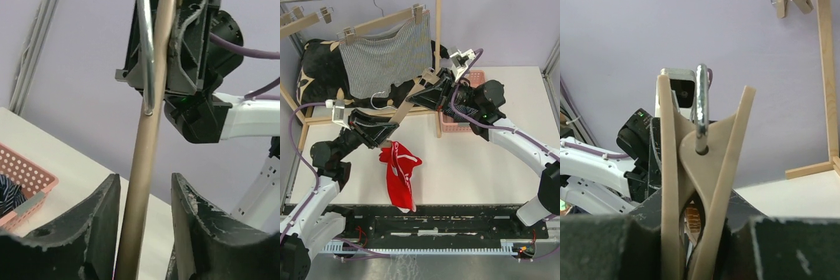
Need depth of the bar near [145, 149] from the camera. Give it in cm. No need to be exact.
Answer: 14 centimetres.
